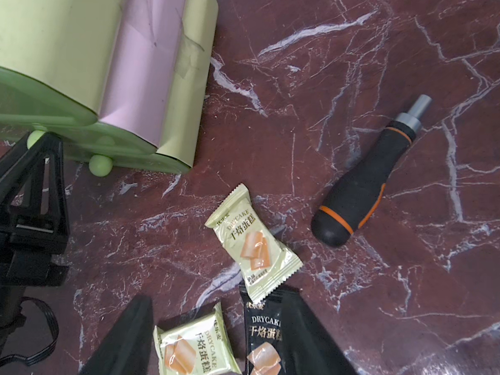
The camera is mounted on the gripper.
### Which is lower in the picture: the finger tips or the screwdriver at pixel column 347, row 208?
The finger tips are lower in the picture.

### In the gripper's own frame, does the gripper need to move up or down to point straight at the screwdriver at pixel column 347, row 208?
Shift down.

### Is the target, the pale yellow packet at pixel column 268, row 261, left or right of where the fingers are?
Confirmed: right.

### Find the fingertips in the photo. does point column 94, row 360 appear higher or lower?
Point column 94, row 360 is lower in the photo.

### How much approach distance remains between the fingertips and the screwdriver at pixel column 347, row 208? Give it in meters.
About 0.128 meters, forward only.

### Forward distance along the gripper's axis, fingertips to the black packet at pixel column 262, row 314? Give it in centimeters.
That'd be 10.1 centimeters.

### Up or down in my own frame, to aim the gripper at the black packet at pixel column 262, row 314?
It's down in the gripper's frame.

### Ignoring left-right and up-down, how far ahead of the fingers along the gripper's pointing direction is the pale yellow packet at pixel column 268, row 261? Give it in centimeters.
Around 12.4 centimeters forward.

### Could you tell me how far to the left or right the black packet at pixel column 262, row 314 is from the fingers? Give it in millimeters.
That's 41 millimeters right.

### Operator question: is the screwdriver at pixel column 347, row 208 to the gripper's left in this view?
nope

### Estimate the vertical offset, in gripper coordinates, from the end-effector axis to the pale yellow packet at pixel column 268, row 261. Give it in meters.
Go 0.114 meters down.

